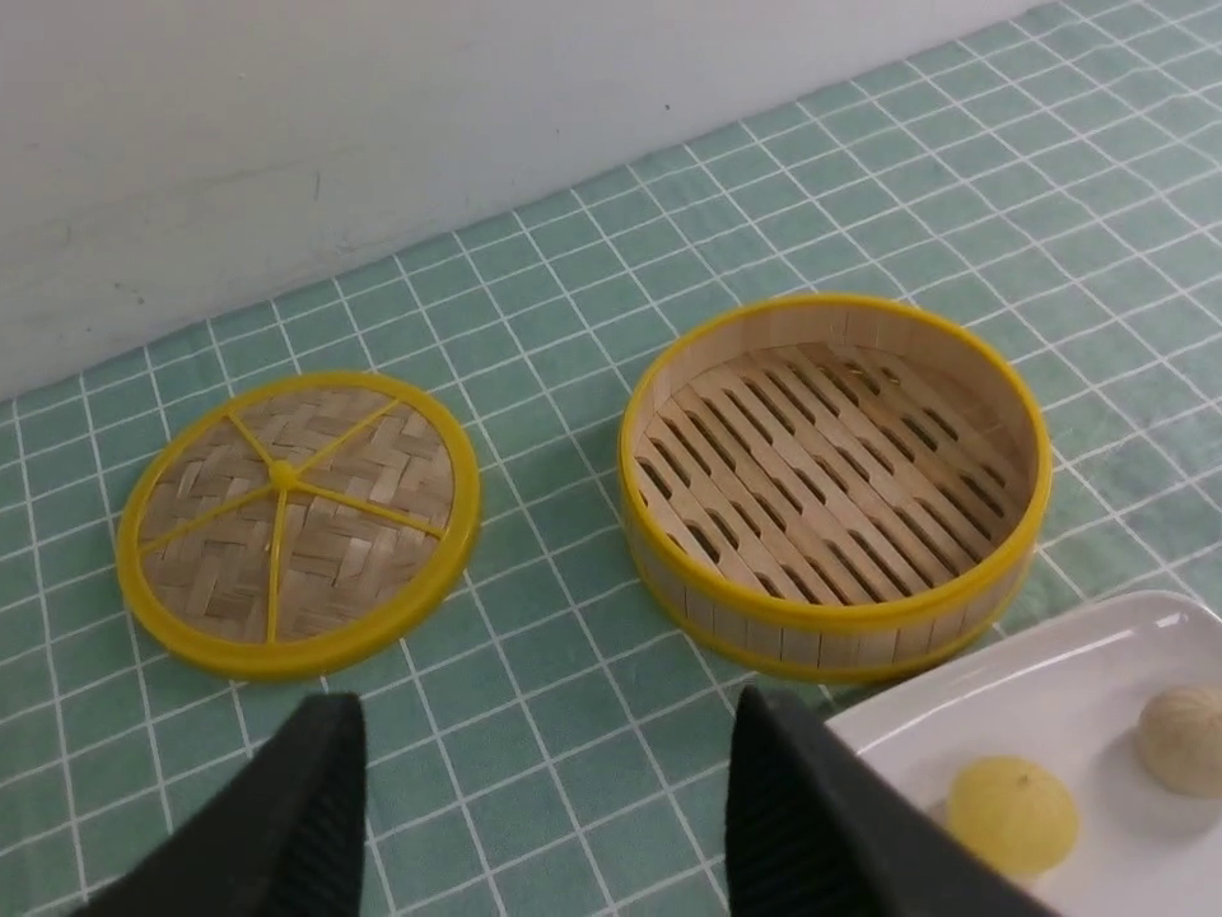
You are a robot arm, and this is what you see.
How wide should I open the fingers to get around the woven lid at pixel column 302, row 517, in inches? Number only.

8.9

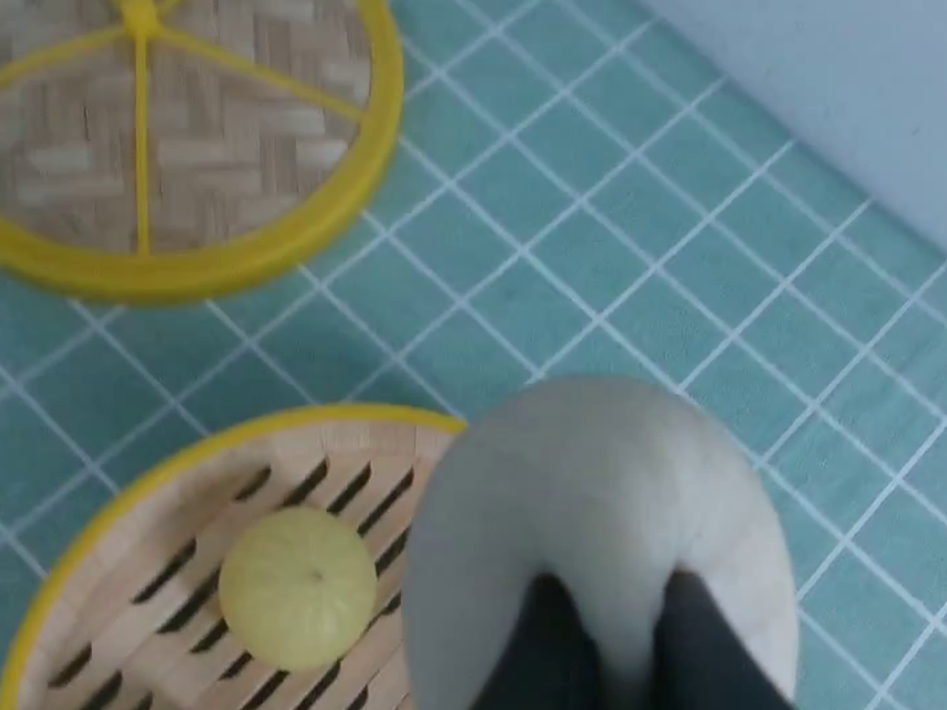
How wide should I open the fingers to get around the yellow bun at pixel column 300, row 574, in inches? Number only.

2.1

